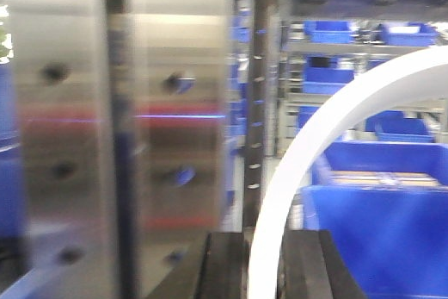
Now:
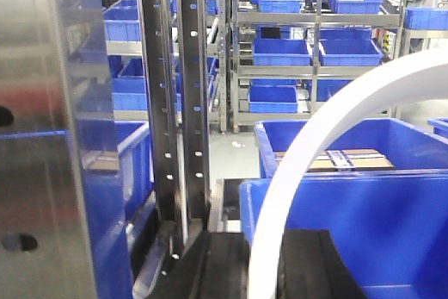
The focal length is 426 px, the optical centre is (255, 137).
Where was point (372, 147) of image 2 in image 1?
[424, 171]
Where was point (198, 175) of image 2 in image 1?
[251, 186]
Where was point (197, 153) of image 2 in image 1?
[252, 166]
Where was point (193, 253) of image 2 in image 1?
on the gripper
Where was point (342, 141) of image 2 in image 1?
[392, 165]
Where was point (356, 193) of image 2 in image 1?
[406, 205]
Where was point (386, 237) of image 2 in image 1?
[434, 250]
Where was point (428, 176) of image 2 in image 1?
out of view
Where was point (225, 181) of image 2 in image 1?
hidden
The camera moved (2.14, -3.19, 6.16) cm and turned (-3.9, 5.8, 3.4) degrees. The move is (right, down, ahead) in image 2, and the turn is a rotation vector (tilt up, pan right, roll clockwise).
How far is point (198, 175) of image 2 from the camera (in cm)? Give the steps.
Same point in image 1: (251, 186)
Lens distortion: small
With the camera's turn undone = (251, 186) rotated by (3.9, -5.8, -3.4) degrees = (210, 158)
Disparity in y = 158 − 175 = -17 px
Pixels from centre = 158 − 137 = 21 px
Depth = (focal length × move down − pixels from centre × move ahead) ÷ disparity = (426 × (-3.19) − 21 × 6.16) ÷ (-17) = (-1358.94 − 129.36) ÷ (-17) = -1488.3 ÷ (-17) = 87.5 cm
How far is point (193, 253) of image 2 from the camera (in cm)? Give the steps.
Same point in image 1: it moves with the camera, so can't triangulate
Depth by eye ≈ 10.2 cm
